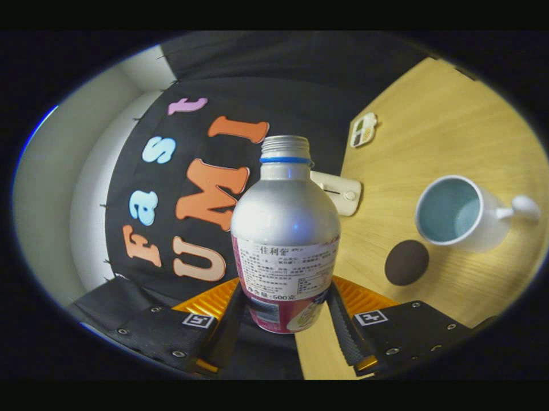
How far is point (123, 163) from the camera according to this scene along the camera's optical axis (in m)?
0.859

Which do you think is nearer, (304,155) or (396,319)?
(396,319)

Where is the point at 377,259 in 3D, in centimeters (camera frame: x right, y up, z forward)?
(21.2, -12.6, 32.9)

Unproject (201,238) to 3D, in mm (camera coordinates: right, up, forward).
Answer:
(-378, -194, 896)

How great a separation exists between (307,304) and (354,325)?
1.69 inches

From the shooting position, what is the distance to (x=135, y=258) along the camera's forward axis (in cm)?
91.1

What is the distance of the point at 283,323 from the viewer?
10.9 centimetres

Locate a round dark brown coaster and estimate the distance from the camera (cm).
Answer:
(406, 262), 23.8 cm

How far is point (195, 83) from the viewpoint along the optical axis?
2.613 feet

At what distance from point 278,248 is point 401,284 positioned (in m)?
0.282

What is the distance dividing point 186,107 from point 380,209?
107.1cm

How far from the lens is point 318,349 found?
38.9cm

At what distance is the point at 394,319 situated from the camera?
6.0 cm

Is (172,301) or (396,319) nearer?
(396,319)

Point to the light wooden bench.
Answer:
(445, 137)

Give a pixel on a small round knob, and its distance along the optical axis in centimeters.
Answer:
[351, 196], 46.9 centimeters

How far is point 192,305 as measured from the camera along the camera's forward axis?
3.61 inches

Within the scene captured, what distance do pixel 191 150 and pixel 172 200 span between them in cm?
30.4

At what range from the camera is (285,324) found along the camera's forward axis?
11.0 centimetres

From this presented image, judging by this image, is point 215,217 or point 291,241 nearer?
point 291,241

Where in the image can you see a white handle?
(522,209)
